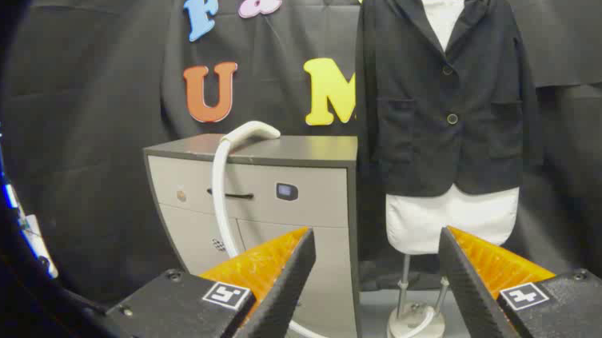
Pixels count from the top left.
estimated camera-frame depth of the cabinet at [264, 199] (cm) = 52
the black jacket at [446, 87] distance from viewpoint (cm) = 46
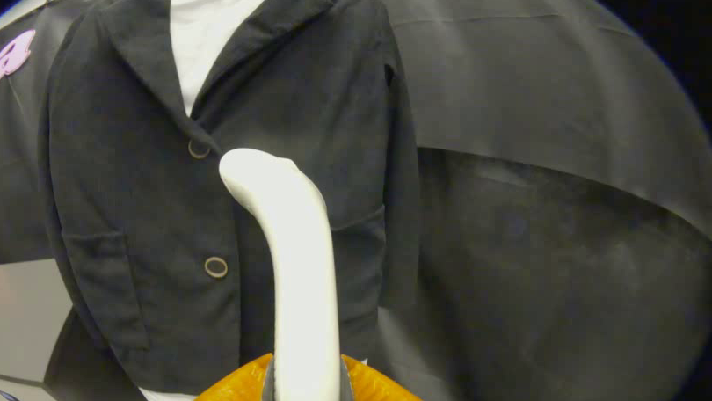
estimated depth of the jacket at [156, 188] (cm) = 20
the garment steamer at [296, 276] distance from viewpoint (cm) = 12
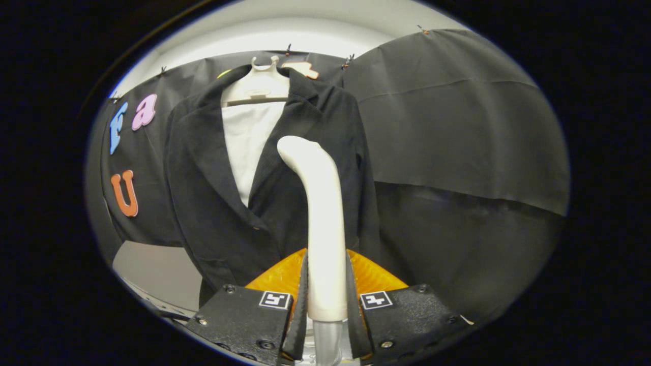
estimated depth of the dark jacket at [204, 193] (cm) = 20
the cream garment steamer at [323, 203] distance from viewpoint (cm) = 13
